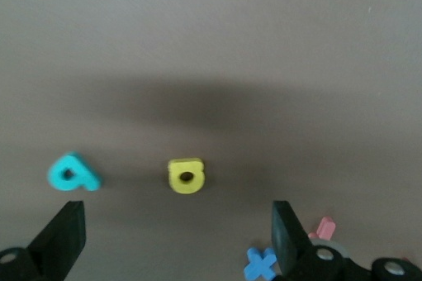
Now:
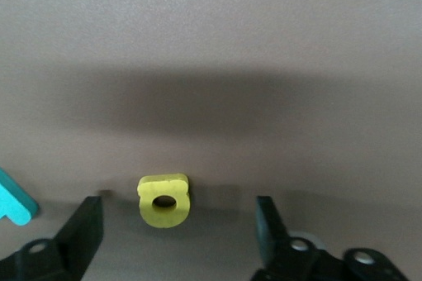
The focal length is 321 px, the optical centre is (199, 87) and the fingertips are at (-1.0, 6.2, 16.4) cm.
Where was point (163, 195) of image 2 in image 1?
[186, 171]
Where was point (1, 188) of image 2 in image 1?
[78, 166]
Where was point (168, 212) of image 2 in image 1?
[189, 183]
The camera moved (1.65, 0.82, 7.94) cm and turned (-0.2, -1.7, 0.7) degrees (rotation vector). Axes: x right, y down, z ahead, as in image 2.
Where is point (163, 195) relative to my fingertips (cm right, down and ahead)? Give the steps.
In image 1: (186, 171)
Lens distortion: small
With the camera's turn undone = (186, 171) rotated by (0.2, 1.7, -0.7) degrees = (197, 170)
Disparity in x = 197 - 163 = 34 px
Pixels from centre = 197 - 199 = -2 px
Depth = (focal length * move right - pixels from centre * move ahead) / disparity = (321 * 1.65 - (-2) * 7.94) / 34 = (529.65 - (-15.88)) / 34 = 545.53 / 34 = 16.0 cm
Right of the camera = (x - centre x) * depth / focal length = (163 - 199) * 16.0 / 321 = -1.8 cm
Down from the camera = (y - centre y) * depth / focal length = (195 - 87) * 16.0 / 321 = 5.4 cm
From the fingertips = (right, down, depth) - fingertips = (-1.8, 5.4, 16.0) - (-1.0, 6.2, 16.4) = (-0.8, -0.8, -0.4) cm
If I closed now, would that point be between the fingertips? yes
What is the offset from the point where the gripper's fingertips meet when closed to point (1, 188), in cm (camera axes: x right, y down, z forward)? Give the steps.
In image 1: (78, 166)
Lens distortion: small
With the camera's turn undone = (78, 166) rotated by (0.2, 1.7, -0.7) degrees = (90, 165)
Disparity in x = 90 - 1 = 89 px
Pixels from centre = 90 - 199 = -109 px
Depth = (focal length * move right - pixels from centre * move ahead) / disparity = (321 * 1.65 - (-109) * 7.94) / 89 = (529.65 - (-865.46)) / 89 = 1395.11 / 89 = 15.7 cm
Right of the camera = (x - centre x) * depth / focal length = (1 - 199) * 15.7 / 321 = -9.7 cm
Down from the camera = (y - centre y) * depth / focal length = (188 - 87) * 15.7 / 321 = 4.9 cm
From the fingertips = (right, down, depth) - fingertips = (-9.7, 4.9, 15.7) - (-1.0, 6.2, 16.4) = (-8.7, -1.3, -0.7) cm
If I closed now, would that point be between the fingertips? no
